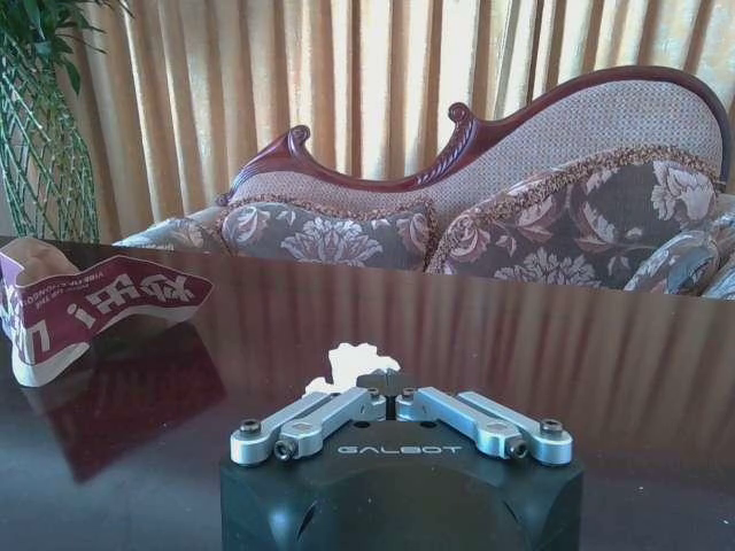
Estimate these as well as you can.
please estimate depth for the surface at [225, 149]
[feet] 7.6 ft
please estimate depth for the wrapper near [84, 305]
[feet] 0.9 ft
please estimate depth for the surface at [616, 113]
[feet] 4.3 ft
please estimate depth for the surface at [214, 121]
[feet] 7.4 ft
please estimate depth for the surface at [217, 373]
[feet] 0.9 ft
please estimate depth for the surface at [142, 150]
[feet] 7.8 ft
